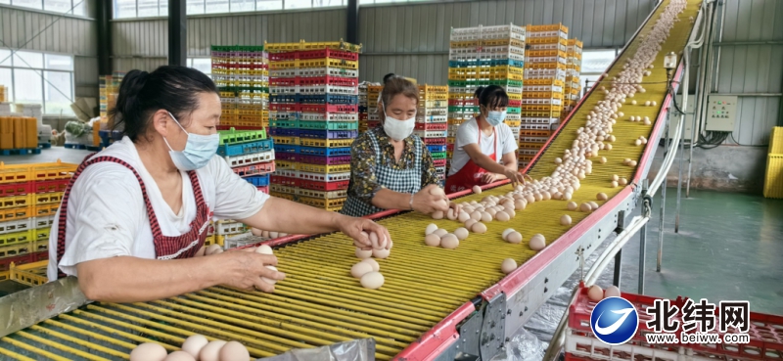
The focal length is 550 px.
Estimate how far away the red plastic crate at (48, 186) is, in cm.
407.4
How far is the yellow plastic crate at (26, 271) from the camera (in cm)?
257.8
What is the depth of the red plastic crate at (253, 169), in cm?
498.0
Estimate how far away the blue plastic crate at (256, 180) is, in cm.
509.0
